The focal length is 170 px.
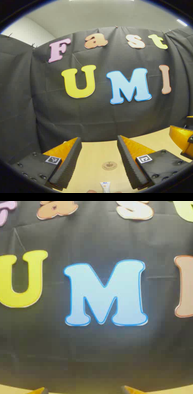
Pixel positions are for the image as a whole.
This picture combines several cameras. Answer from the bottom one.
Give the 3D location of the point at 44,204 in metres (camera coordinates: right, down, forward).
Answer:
(-0.279, -0.613, 0.755)

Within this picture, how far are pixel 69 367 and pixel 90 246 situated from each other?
0.625m

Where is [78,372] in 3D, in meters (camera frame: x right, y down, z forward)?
(-0.075, 0.376, 0.653)

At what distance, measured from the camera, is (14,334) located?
26.60 inches

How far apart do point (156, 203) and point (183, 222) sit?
18.5cm

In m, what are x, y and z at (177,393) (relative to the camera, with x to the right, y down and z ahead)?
(0.366, 0.457, 0.529)

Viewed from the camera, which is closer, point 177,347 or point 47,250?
point 177,347

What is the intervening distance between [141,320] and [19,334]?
543 mm

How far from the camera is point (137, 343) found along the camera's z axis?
25.39 inches

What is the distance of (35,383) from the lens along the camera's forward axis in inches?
25.71

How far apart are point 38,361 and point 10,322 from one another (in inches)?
9.63

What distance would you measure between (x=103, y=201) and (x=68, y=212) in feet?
0.648

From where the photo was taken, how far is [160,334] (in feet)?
2.101

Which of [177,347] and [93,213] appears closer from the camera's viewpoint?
[177,347]

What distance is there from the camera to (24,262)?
2.341 ft

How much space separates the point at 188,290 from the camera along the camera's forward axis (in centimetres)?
63.9

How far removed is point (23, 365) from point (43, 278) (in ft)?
1.575

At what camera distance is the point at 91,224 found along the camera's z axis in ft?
2.357

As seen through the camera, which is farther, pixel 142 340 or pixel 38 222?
pixel 38 222

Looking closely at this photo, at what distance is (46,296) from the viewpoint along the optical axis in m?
0.690

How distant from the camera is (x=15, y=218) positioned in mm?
745
